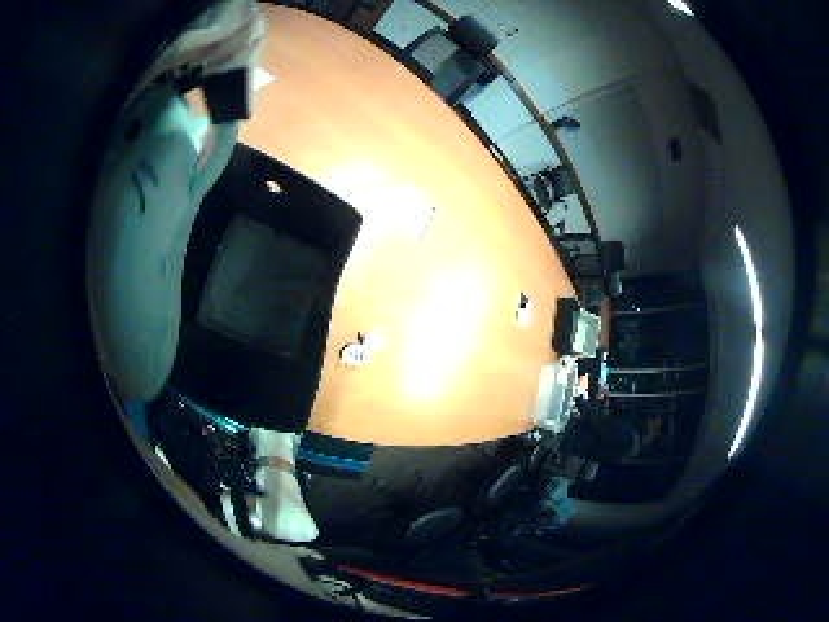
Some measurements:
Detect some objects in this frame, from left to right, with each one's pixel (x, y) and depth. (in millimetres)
small white object: [358, 353]; 427 mm
small white object: [524, 309]; 1008 mm

